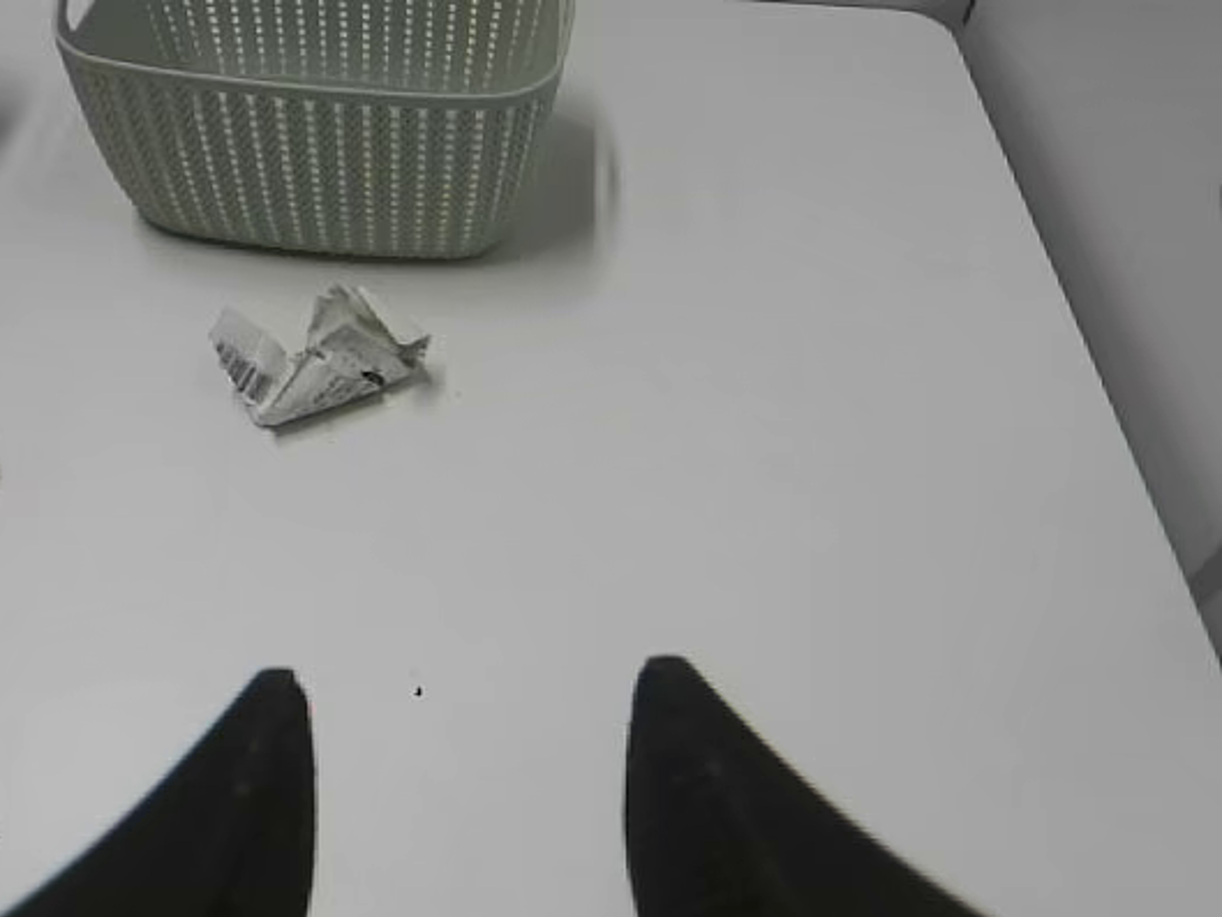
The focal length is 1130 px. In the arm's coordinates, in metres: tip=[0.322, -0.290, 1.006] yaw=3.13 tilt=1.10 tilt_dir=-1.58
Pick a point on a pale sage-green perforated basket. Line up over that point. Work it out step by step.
Pale sage-green perforated basket: at (324, 139)
Where the gripper would land: below the picture
Error right in the picture ≈ -0.053 m
Error up in the picture ≈ 0.335 m
Picture right, in the arm's axes = (cos(yaw), sin(yaw)) = (cos(3.13), sin(3.13)) = (-1.000, 0.012)
Picture up, in the arm's axes = (-sin(yaw), cos(yaw)) = (-0.012, -1.000)
Move = error right × picture right + error up × picture up = -0.053 × (-1.000, 0.012) + 0.335 × (-0.012, -1.000) = (0.049, -0.336) m
Target = tip + move = (0.322, -0.290) + (0.049, -0.336) = (0.371, -0.626) m
Distance to move = √(0.049² + (-0.336)²) = 0.340 m
Lined up before moving (within 0.02 m)? 0.340 ≥ 0.02, so no
